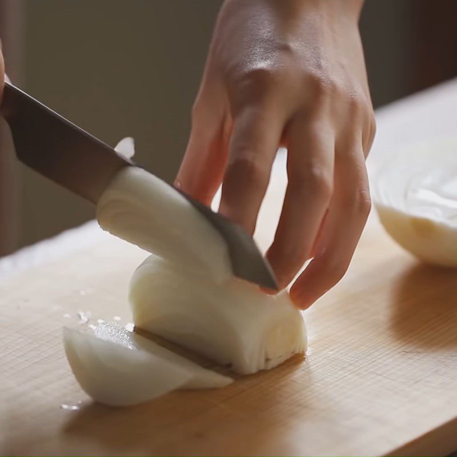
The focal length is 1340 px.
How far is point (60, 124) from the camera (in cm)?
52.9
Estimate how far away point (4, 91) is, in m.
0.528
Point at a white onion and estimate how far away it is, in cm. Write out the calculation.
Position in the image: (216, 315)
Opposite edges: (131, 286), (305, 348)
Apparent span = sqrt((305 - 131)**2 + (348 - 286)**2) = 185 px
True span ~ 7.5 cm
Distance from the camera = focal length * true span / apparent span = 1340 * 7.5 / 185 = 54.3 cm
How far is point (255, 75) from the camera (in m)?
0.543
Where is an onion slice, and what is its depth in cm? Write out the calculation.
Position in the image: (129, 366)
Opposite edges: (65, 351), (229, 383)
Apparent span = sqrt((229 - 65)**2 + (383 - 351)**2) = 167 px
True span ~ 6.4 cm
Distance from the camera = focal length * true span / apparent span = 1340 * 6.4 / 167 = 51.4 cm
